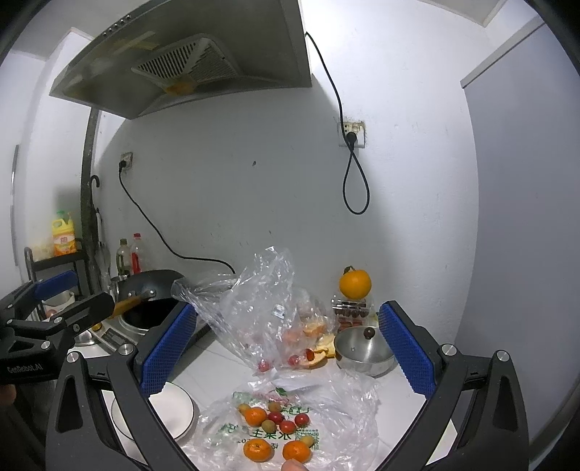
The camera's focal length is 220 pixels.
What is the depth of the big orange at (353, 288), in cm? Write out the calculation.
True size ≈ 9.2 cm
Endpoints: (350, 299), (360, 269)
Size in pixels = √((360 − 350)² + (299 − 269)²) = 32 px
Distance from the camera = focal length × true size ÷ size in pixels = 220 × 9.2 ÷ 32 = 63.2 cm
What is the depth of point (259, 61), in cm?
54.5
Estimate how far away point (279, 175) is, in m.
0.737
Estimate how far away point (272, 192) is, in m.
0.749
